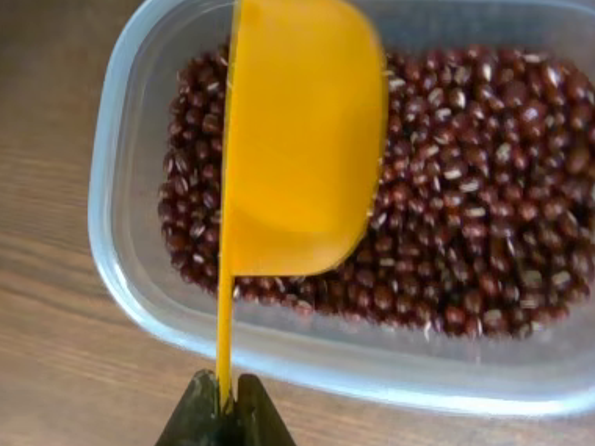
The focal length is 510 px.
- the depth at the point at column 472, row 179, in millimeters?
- Close to 168 mm.
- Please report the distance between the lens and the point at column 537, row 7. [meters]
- Estimated at 0.141 m.
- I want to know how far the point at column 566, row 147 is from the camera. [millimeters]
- I'd estimate 160 mm.
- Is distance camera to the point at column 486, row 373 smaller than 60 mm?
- No
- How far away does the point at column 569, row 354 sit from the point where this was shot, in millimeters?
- Roughly 139 mm.
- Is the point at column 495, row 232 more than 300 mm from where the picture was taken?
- No
